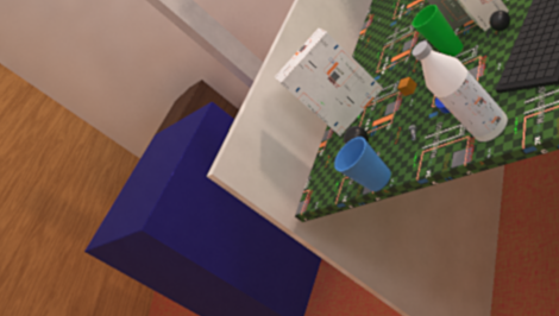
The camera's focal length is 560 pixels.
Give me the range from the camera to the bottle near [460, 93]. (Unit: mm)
897 mm
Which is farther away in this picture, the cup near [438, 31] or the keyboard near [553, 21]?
the cup
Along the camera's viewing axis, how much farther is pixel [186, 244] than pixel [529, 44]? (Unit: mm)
1272 mm
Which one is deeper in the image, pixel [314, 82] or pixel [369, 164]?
pixel [314, 82]
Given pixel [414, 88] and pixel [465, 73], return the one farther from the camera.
pixel [414, 88]
